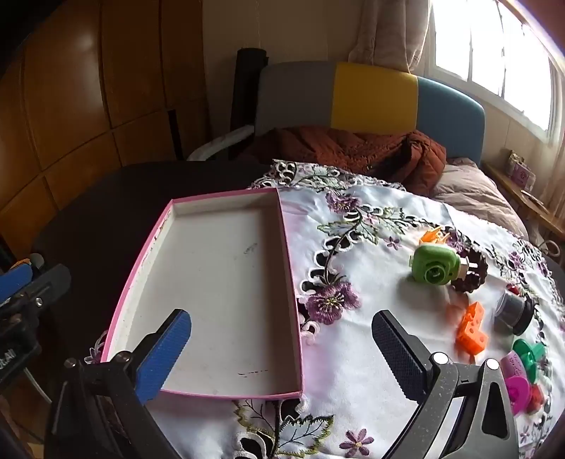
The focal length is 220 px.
[request] From this vantage point, how far off is the surface at [304, 391]? Use cm. No need to be exact. Reply in plain English.
[reply] The surface at [304, 391] has a depth from the camera of 15 centimetres.
[request] From this vantage point, how far off is the surface at [187, 407]? Use cm. No need to be exact. Reply in plain English.
[reply] The surface at [187, 407] has a depth from the camera of 14 centimetres.
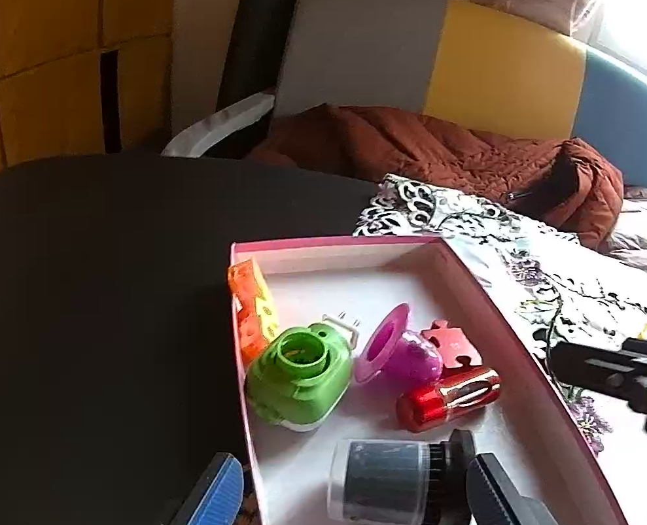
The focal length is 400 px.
[request] From this vantage point, how far off is the surface at [605, 50]? Use cm. No need to be exact. Reply in plain English.
[reply] The surface at [605, 50] has a depth from the camera of 95 centimetres.
[request] From this vantage point, how far off is the surface at [436, 470]? Use cm. No need to be exact. Reply in plain English.
[reply] The surface at [436, 470] has a depth from the camera of 15 centimetres.
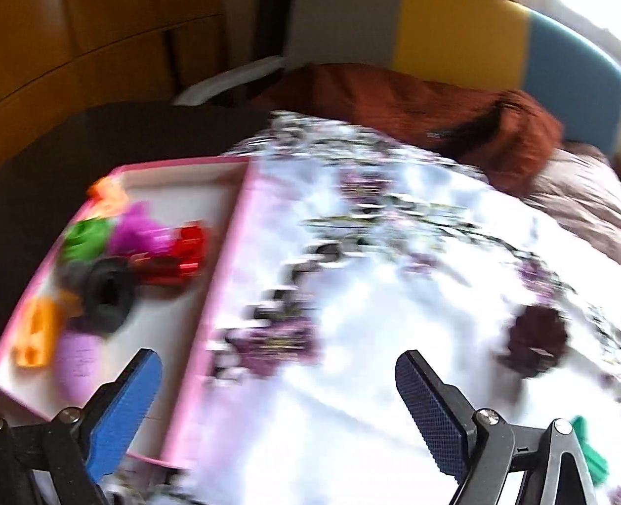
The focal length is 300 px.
[request] From this vantage point, how far off is the surface at [424, 389]? Use cm. No need to be exact. Reply in plain English.
[reply] The surface at [424, 389] has a depth from the camera of 9 centimetres.
[request] From this vantage point, how far off is the surface at [368, 411]? Use cm. No need to be exact. Reply in plain English.
[reply] The surface at [368, 411] has a depth from the camera of 18 centimetres.
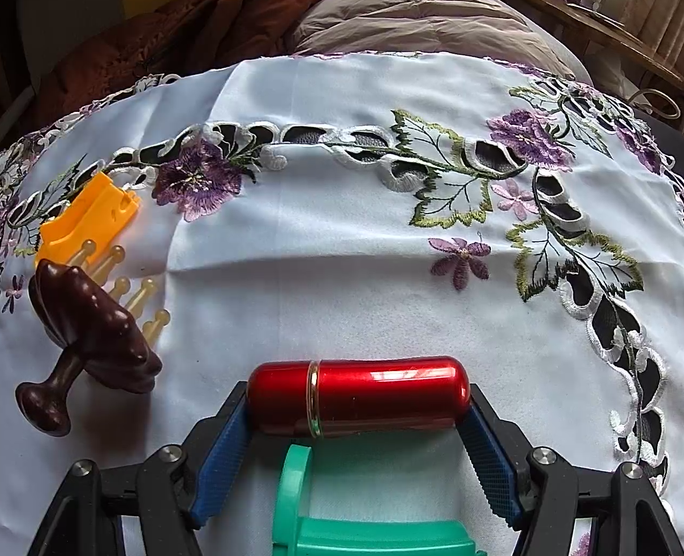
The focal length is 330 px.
[request] From this vantage point, how far off is the surface at [288, 339]? Use cm. No need to be exact. Reply in plain English.
[reply] The surface at [288, 339] has a depth from the camera of 13 centimetres.
[request] From this vantage point, how far off is the surface at [485, 283]? Use cm. No need to be exact. Reply in plain English.
[reply] The surface at [485, 283] has a depth from the camera of 13 centimetres.
